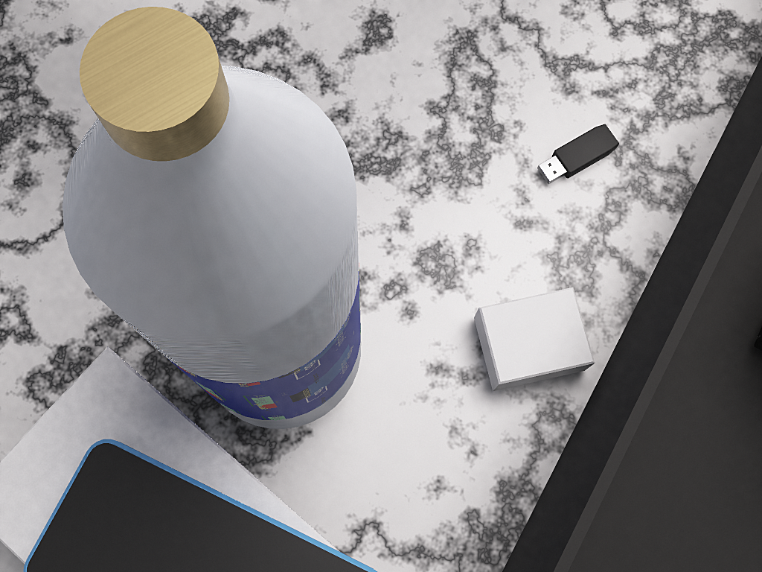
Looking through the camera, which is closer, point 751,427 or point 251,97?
point 251,97

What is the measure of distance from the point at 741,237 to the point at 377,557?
10.64 inches

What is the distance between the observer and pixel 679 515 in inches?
18.59

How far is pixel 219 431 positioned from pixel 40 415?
0.316 ft

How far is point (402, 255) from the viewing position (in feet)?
1.674

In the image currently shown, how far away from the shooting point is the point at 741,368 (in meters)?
0.493

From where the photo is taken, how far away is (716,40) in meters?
0.549

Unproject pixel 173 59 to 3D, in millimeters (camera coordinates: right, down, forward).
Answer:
(-45, -49, 196)

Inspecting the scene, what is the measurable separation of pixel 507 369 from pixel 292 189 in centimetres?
25.4

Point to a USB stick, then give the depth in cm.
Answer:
(579, 153), 51.8 cm

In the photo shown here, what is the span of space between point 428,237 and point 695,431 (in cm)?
17.9

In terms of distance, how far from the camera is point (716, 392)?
489mm

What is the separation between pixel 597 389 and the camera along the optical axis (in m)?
0.481

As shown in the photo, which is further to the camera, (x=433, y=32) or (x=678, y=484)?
(x=433, y=32)

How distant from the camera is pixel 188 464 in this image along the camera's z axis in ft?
1.364

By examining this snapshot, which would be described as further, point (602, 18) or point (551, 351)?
point (602, 18)

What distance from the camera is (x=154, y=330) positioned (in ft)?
0.849

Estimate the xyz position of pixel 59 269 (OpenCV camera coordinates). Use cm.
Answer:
(-18.0, -0.9, 50.5)
